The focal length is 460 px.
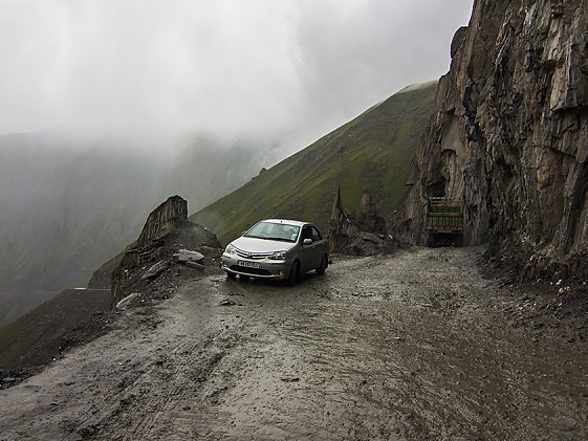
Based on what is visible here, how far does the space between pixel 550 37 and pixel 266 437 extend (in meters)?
14.2

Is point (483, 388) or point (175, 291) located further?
point (175, 291)

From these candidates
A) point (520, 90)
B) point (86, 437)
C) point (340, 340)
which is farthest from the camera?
point (520, 90)

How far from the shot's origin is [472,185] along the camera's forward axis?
42488 millimetres

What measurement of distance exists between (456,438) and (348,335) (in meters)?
4.43

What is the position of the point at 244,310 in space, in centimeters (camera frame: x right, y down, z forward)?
(-125, 228, 1158)

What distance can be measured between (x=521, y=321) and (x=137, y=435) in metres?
8.53

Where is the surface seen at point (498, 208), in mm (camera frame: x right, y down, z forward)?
(9098, -511, 20316)

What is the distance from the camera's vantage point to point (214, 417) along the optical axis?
5.63 meters

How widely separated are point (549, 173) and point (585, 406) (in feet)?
32.0

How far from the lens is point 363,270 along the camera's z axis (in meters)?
20.1

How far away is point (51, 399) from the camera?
5.98m

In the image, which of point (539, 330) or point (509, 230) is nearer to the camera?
point (539, 330)

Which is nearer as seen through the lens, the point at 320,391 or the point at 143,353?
the point at 320,391

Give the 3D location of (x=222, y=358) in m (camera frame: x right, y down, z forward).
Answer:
(-1.24, 2.39, 7.92)

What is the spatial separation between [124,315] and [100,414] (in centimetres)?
511

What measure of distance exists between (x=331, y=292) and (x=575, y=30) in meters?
10.1

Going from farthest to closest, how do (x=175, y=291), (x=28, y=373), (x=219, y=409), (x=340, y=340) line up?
1. (x=175, y=291)
2. (x=340, y=340)
3. (x=28, y=373)
4. (x=219, y=409)

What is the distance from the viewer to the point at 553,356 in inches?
311

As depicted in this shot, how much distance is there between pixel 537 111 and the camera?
1502 cm

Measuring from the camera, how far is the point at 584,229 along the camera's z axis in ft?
38.2

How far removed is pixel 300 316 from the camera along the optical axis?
36.7ft

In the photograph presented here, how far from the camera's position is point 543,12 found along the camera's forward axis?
14456 mm
